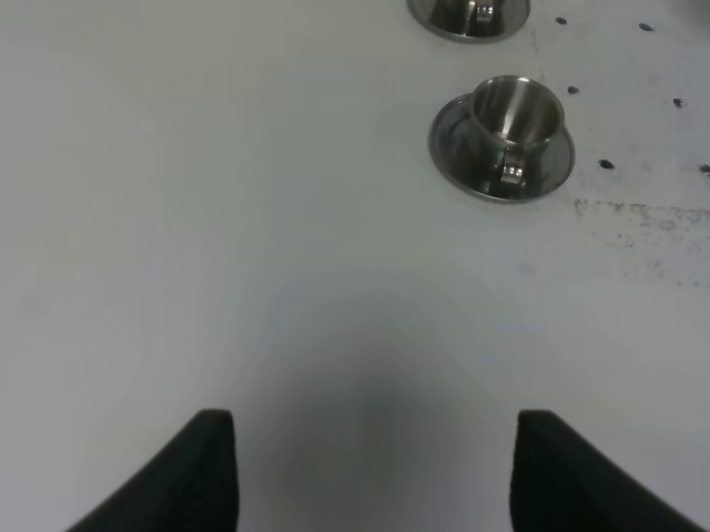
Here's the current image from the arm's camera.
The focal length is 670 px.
Question: Of pixel <139, 313> and pixel <83, 81>, which sits deeper in the scene?
Answer: pixel <83, 81>

Question: What's the range from the camera to pixel <193, 83>?
Answer: about 20.0 inches

Question: Guess how far pixel <616, 458> is from the lens.
Answer: about 14.4 inches

Question: What's the camera's distance to pixel <261, 236>?
Answer: about 17.0 inches

Question: does pixel <533, 68> sit further than 14 inches away from the lens
Answer: yep

Question: Depth of pixel <146, 167> from the viewer?
Answer: about 18.0 inches

